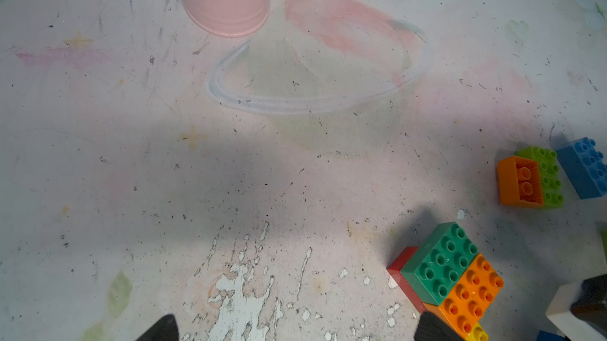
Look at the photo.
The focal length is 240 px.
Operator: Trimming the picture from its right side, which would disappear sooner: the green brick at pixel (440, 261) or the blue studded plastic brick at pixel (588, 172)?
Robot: the blue studded plastic brick
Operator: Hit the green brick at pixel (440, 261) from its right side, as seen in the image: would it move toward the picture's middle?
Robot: yes
